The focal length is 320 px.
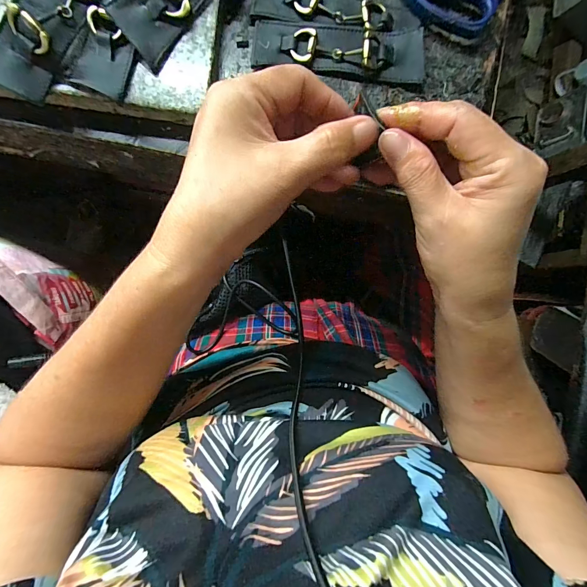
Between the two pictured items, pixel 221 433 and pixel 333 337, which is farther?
pixel 333 337

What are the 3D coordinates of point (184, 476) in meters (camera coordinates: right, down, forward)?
(-0.063, 0.106, 0.185)

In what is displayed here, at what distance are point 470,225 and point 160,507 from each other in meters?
0.221

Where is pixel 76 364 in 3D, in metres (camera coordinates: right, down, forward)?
(-0.130, 0.042, 0.192)

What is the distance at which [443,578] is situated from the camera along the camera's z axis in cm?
15.7

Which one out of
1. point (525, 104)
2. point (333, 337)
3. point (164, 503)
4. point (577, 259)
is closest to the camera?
point (164, 503)

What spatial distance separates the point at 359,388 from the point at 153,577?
7.02 inches

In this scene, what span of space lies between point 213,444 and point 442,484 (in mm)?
141

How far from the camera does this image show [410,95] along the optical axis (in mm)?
257

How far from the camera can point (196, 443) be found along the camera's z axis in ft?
0.677

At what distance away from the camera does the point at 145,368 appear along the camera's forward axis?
0.692ft

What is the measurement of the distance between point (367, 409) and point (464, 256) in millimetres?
148

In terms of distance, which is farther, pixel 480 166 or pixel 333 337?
pixel 333 337

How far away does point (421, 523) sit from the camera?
0.172 m

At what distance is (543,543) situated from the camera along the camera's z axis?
0.194 metres

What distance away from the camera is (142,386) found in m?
0.223

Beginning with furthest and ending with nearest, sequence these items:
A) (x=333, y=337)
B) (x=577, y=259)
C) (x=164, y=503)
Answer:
(x=577, y=259) > (x=333, y=337) > (x=164, y=503)

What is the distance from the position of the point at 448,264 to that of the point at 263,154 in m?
0.113

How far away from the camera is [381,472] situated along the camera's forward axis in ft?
0.644

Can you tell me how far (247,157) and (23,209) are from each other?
0.666 m

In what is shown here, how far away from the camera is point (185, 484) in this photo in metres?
0.182

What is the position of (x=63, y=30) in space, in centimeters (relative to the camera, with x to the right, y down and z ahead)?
(-15.1, -17.3, 21.1)
